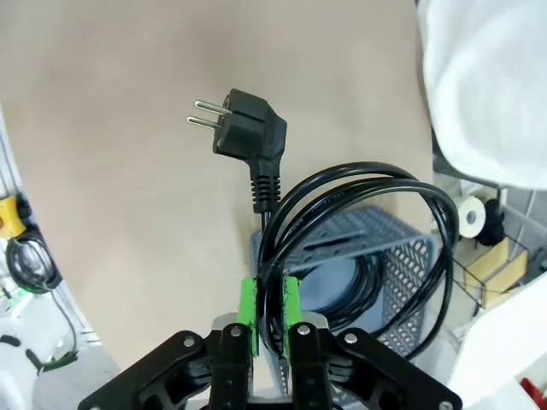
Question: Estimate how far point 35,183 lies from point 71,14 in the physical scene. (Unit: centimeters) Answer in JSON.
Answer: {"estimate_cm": 23.5}

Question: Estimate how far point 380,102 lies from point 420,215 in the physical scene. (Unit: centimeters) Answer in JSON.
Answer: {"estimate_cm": 19.1}

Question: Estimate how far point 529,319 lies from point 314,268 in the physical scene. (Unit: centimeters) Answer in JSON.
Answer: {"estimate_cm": 84.9}

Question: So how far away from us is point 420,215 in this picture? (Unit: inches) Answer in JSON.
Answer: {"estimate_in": 17.9}

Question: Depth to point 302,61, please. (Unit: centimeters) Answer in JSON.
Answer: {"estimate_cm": 34.6}

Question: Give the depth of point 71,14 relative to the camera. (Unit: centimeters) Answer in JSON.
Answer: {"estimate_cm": 27.2}

